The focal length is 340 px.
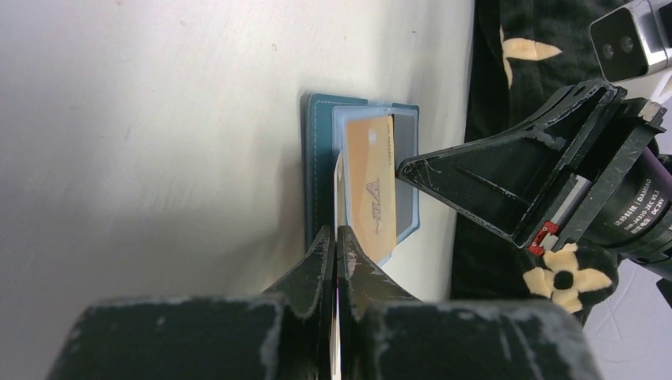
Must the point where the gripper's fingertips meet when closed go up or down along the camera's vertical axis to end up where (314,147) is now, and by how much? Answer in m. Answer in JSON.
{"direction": "up", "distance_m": 0.038}

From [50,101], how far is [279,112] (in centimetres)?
7.6

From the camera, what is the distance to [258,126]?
0.128 meters

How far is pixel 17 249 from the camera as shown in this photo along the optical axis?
7.0 cm

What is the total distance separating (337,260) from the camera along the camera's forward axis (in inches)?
4.10

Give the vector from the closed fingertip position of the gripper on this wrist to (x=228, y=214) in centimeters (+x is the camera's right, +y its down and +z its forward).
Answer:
(-3.7, -1.1, -3.1)

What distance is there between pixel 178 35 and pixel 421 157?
0.518 ft

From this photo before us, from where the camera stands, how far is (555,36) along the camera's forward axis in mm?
438

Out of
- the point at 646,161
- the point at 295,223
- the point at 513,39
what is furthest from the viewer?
the point at 513,39

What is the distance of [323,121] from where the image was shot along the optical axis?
0.155 m

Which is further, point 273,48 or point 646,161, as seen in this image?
point 646,161

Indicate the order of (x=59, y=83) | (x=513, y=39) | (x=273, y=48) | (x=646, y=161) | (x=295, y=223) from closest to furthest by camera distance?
(x=59, y=83) < (x=273, y=48) < (x=295, y=223) < (x=646, y=161) < (x=513, y=39)

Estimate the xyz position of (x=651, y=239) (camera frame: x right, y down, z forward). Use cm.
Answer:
(17.3, 2.7, 18.9)

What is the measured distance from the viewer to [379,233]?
0.684 feet

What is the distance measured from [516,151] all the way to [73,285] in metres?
0.215

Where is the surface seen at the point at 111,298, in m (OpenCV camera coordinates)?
(-0.058, 0.027, 0.086)

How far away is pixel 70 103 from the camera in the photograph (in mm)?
76

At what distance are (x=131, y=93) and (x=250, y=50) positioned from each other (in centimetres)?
4.8

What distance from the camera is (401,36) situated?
0.826ft

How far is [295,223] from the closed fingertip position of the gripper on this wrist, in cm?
1.9

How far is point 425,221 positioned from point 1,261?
31.8cm

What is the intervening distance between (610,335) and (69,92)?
813 mm

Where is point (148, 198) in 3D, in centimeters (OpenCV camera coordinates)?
(-5.2, 0.2, 9.3)

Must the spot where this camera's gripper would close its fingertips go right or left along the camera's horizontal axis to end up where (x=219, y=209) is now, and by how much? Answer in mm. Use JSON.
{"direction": "left", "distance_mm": 39}

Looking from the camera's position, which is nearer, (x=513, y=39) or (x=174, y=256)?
(x=174, y=256)

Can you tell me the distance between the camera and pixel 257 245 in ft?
0.433

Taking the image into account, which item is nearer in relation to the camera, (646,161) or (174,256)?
(174,256)
